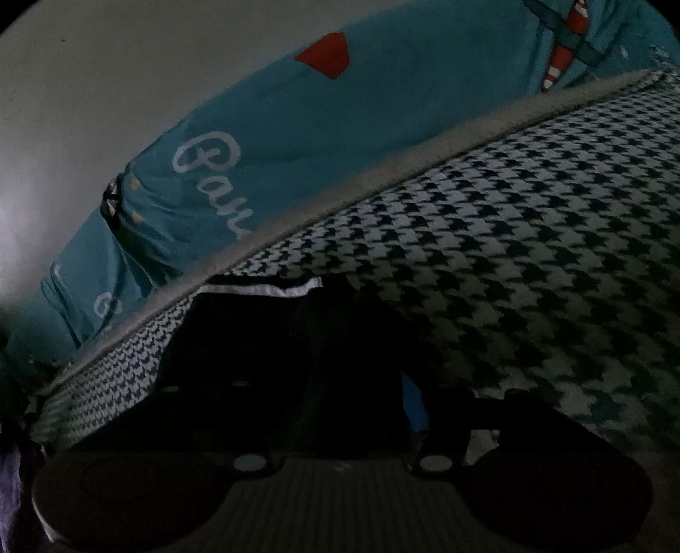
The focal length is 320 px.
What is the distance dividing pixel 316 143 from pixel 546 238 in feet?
0.780

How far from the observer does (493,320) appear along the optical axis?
0.523 feet

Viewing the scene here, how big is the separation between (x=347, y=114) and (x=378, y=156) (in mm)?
55

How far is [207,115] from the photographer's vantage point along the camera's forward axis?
29.3 centimetres

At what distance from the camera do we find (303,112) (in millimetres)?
288

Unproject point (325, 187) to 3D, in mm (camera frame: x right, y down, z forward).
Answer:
(-16, -112, 324)

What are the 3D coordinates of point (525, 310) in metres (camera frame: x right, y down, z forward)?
(0.100, 0.009, 0.152)

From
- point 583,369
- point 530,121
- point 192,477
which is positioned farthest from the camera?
point 530,121

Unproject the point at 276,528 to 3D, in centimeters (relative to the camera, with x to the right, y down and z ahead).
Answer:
(-1.0, 3.7, 4.0)

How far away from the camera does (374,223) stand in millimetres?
261

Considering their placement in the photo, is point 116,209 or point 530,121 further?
point 116,209

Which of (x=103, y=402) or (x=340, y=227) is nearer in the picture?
(x=340, y=227)

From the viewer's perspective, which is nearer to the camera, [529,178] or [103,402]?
[529,178]

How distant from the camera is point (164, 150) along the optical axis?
310mm

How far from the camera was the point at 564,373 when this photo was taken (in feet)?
0.399

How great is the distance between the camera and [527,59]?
0.232 meters

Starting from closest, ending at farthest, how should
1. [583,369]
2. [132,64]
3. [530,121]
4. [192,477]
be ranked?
1. [192,477]
2. [583,369]
3. [530,121]
4. [132,64]

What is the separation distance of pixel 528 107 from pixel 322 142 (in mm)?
227

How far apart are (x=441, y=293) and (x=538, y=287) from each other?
0.060 meters

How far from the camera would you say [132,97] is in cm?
31.8

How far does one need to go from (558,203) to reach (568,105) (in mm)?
179

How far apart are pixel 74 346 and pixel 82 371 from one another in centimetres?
6.5

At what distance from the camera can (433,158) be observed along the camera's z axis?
280 millimetres
